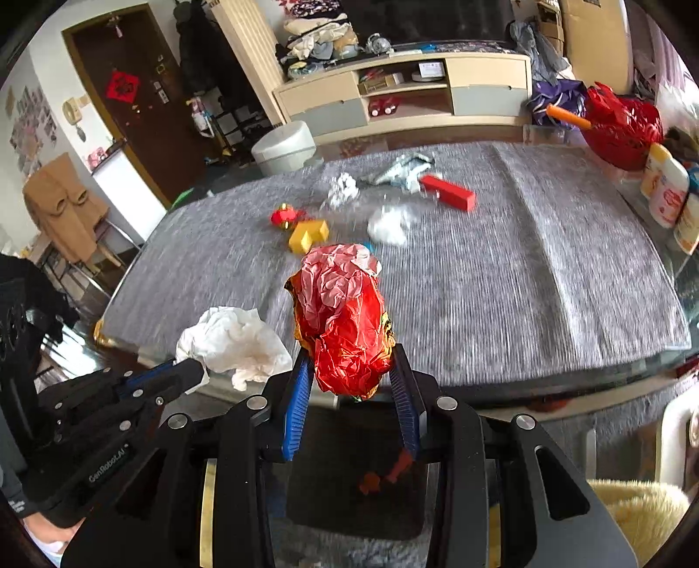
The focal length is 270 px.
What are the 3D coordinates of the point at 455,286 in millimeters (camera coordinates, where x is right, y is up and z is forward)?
(103, 1, 246)

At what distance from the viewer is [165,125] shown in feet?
5.388

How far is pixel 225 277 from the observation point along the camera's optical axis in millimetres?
360

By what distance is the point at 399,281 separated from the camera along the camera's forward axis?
26.9 cm

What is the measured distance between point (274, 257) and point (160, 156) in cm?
227.6

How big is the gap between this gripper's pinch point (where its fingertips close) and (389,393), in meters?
0.098

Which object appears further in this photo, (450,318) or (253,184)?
(253,184)

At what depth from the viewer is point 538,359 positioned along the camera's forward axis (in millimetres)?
177

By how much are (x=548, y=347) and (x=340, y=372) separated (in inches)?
7.47

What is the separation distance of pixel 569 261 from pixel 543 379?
0.138 m

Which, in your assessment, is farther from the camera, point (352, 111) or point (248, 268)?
point (352, 111)

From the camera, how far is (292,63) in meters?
1.259

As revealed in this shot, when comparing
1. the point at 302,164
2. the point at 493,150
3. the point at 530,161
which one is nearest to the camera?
the point at 530,161

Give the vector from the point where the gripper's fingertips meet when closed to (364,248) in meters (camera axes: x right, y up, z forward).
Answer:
(0.006, 0.054, -0.007)

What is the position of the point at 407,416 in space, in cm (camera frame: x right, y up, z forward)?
(1.9, -4.2, 7.9)

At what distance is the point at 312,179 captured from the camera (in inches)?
17.80

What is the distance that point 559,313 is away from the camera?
188 mm

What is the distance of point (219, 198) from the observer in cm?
55.2

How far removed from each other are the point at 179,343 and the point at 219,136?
92.11 inches

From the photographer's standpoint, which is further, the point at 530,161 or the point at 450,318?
the point at 530,161

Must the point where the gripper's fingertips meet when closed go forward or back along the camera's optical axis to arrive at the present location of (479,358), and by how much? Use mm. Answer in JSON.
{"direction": "forward", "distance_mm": 69}

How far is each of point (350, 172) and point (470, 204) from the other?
224mm

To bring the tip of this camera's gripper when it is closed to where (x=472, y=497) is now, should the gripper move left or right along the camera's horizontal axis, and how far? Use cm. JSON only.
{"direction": "right", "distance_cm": 2.6}

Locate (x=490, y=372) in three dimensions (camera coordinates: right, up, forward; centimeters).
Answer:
(11.4, -6.8, 18.8)

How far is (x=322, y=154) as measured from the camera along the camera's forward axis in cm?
52.4

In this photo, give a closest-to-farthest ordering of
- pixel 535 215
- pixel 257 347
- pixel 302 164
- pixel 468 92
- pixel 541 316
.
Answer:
pixel 257 347 < pixel 541 316 < pixel 535 215 < pixel 302 164 < pixel 468 92

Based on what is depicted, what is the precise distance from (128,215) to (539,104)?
2.567 meters
